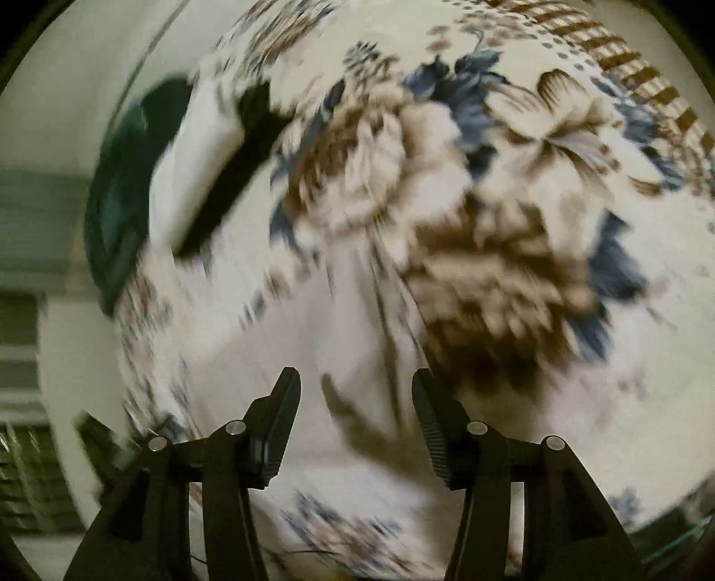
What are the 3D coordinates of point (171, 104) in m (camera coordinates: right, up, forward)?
(-0.548, 0.594, 0.515)

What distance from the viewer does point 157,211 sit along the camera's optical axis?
1.063 feet

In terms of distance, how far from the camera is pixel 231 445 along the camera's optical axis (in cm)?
6.7

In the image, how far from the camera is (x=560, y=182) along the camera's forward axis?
12.3 cm

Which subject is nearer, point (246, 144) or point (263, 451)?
point (263, 451)

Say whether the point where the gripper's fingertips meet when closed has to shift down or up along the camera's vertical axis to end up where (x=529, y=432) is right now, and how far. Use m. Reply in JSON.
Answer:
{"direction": "down", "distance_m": 0.047}

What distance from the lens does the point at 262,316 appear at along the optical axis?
280 mm

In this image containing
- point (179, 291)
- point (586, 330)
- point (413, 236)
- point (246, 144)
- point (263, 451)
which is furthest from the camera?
point (179, 291)

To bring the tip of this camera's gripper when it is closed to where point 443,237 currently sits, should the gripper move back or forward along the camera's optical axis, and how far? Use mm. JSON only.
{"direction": "forward", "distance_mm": 43}

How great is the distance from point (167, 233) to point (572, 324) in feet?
1.500

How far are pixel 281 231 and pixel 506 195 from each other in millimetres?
210

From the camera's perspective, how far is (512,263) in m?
0.146

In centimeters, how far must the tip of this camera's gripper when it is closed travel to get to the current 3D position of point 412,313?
7.8

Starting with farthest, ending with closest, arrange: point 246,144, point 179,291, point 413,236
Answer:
point 179,291
point 246,144
point 413,236

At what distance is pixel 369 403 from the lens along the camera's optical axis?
21.1 centimetres

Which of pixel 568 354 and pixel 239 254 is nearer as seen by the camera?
pixel 568 354

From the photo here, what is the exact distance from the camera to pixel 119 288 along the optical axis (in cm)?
65.6

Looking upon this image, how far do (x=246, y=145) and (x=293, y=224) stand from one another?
15.5 cm

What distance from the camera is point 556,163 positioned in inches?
4.86

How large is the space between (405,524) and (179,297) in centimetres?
47.7

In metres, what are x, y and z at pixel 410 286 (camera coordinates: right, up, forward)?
(0.039, 0.011, 0.188)

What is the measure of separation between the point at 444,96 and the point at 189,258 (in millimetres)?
432

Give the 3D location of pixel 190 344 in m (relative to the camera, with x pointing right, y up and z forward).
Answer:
(-0.271, -0.069, 0.390)

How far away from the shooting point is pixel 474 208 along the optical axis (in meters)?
0.158

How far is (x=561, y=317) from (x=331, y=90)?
1.005 feet

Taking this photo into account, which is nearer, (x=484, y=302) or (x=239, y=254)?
(x=484, y=302)

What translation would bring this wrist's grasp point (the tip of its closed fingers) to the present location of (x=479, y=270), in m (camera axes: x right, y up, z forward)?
(0.077, 0.057, 0.029)
